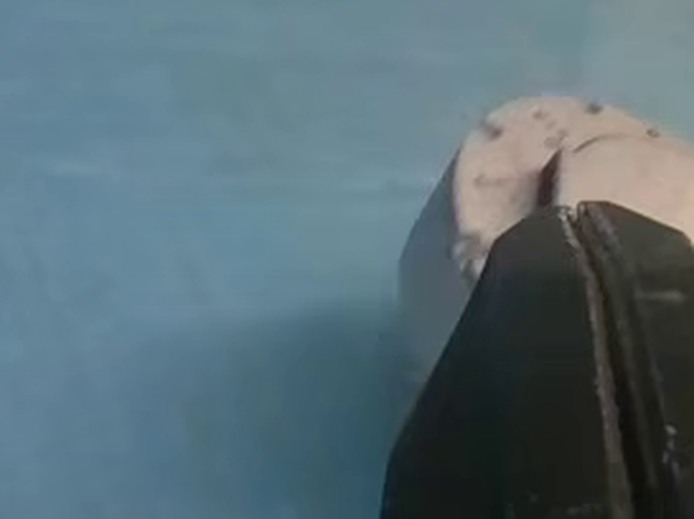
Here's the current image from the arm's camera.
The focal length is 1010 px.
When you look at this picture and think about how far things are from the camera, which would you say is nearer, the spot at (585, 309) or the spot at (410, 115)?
the spot at (585, 309)
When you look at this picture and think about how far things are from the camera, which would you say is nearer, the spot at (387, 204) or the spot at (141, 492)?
the spot at (141, 492)
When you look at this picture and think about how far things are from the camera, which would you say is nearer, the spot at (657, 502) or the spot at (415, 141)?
the spot at (657, 502)
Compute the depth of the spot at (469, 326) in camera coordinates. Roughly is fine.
roughly 8cm
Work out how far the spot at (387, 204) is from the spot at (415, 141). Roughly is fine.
roughly 4cm
